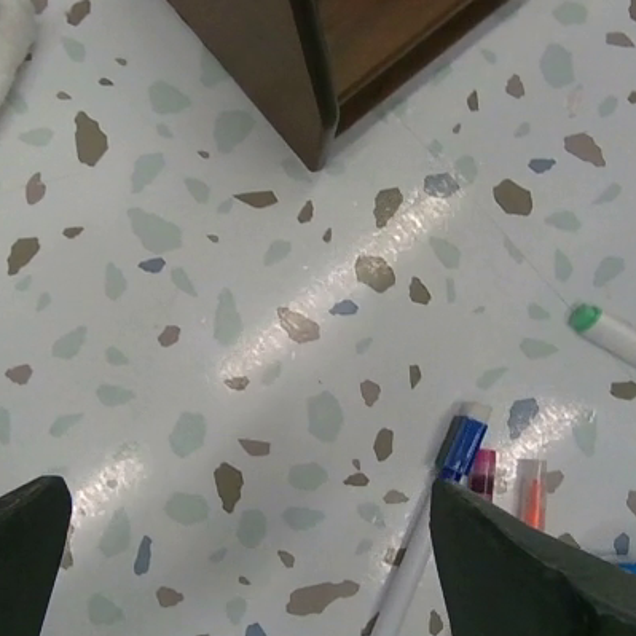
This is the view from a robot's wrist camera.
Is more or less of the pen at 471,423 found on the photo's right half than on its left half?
more
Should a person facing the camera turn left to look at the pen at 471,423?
yes
